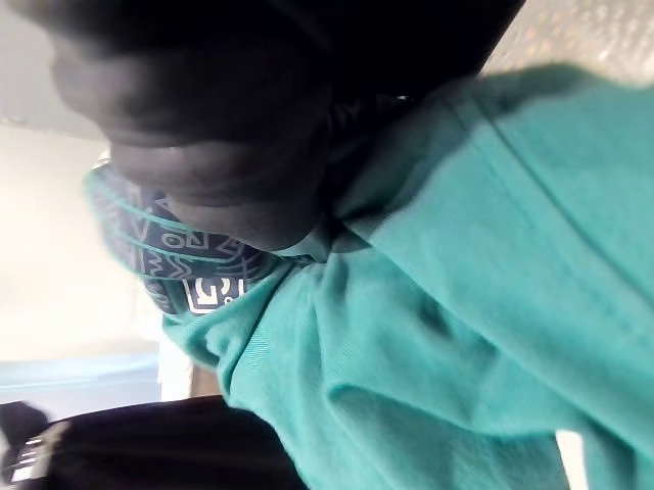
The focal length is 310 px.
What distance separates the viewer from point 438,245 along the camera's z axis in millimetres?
78

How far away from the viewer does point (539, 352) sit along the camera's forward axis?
0.064m

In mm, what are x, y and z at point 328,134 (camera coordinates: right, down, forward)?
(3, -35, 87)

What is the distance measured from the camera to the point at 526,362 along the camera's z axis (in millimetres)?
64

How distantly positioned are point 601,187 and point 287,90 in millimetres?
70

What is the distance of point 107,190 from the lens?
0.103 meters

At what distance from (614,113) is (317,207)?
7.2 cm

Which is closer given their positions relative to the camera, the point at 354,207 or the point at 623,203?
the point at 623,203

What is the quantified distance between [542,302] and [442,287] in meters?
0.020

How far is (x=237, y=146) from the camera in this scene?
0.233 feet

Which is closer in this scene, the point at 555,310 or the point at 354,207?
the point at 555,310

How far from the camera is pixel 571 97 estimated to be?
71mm

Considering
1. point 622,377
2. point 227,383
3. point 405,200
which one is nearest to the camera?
point 622,377

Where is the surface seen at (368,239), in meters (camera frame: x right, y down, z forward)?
(0.014, -0.005, 0.088)

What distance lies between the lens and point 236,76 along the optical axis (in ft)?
0.203

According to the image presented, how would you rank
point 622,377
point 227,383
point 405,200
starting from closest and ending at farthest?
point 622,377 < point 405,200 < point 227,383

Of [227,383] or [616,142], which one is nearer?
[616,142]

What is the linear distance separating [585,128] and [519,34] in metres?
0.074

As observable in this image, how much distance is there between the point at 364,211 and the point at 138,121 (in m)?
0.061

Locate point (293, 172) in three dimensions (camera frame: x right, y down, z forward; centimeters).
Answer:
(-0.7, -2.3, 8.2)

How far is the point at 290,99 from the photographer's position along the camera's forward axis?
7.1cm

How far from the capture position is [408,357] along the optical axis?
0.075 metres

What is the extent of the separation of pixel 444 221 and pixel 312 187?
36 millimetres
